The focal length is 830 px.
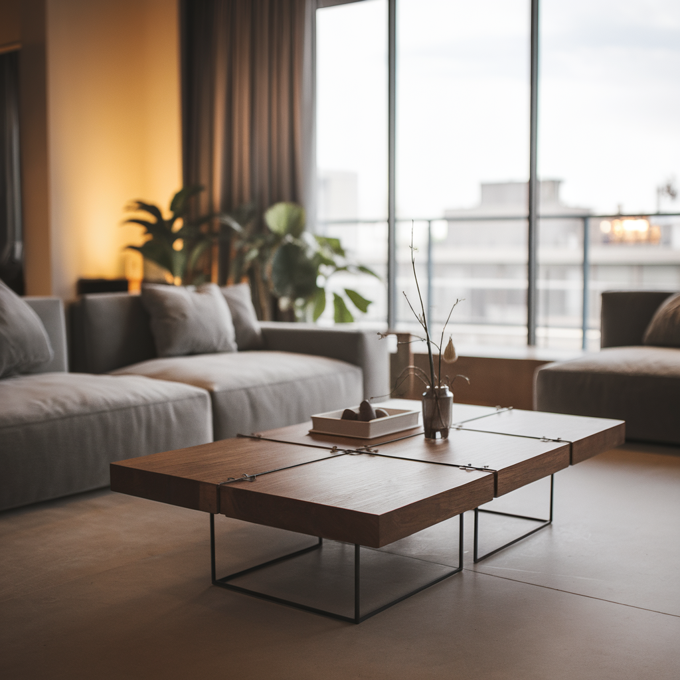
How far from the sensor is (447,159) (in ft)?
18.3

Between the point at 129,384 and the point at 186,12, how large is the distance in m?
3.99

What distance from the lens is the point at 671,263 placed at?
5.23 meters

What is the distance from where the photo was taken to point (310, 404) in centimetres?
358

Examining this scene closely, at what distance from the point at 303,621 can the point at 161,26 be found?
5.33 metres

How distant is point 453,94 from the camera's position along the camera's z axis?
5516 mm

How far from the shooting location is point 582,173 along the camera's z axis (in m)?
5.18

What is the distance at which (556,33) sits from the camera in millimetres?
5117

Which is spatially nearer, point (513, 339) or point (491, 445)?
point (491, 445)

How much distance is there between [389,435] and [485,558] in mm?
433

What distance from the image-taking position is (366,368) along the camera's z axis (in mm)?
3979

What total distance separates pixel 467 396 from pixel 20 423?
9.03 feet

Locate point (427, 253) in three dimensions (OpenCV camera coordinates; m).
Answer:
(0.62, -0.61, 5.81)

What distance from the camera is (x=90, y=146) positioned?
18.9 feet

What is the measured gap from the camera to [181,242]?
19.9ft

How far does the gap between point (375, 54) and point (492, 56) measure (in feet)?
2.65

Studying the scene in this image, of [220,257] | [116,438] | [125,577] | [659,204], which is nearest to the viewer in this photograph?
[125,577]

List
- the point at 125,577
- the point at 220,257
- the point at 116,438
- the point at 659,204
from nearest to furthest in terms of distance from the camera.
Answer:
1. the point at 125,577
2. the point at 116,438
3. the point at 659,204
4. the point at 220,257

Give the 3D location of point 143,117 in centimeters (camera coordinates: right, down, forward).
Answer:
(-147, -166, 620)

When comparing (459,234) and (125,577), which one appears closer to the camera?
(125,577)

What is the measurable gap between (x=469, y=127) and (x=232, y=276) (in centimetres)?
186

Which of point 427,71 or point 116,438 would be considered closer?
point 116,438

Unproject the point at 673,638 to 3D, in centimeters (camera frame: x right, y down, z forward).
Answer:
(68, 61, 170)
